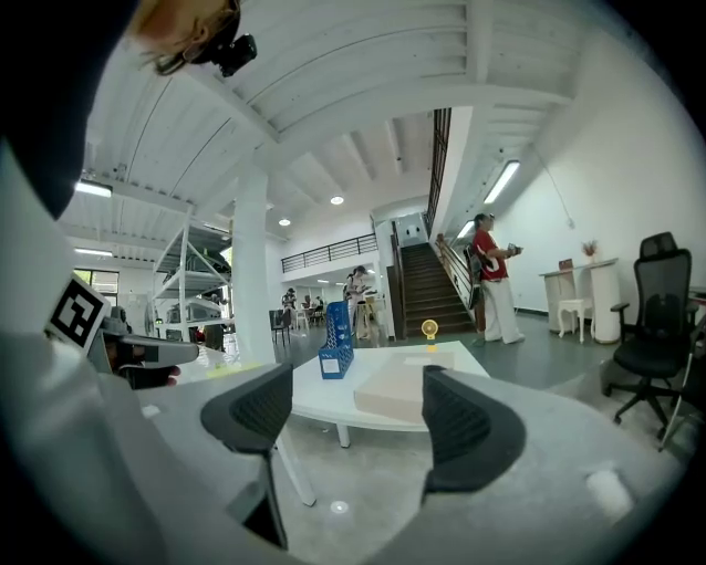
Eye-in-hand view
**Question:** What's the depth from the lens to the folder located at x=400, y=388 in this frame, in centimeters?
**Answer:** Approximately 37.8 cm

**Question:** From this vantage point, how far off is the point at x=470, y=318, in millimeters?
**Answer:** Approximately 2559 mm

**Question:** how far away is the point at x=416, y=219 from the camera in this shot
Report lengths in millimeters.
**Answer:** Approximately 8168 mm

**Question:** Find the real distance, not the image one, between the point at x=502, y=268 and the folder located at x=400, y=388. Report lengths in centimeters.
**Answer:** Approximately 221.9 cm

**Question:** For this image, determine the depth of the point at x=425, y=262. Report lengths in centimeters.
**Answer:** Approximately 508.2 cm

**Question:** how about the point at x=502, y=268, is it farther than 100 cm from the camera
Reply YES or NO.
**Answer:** YES

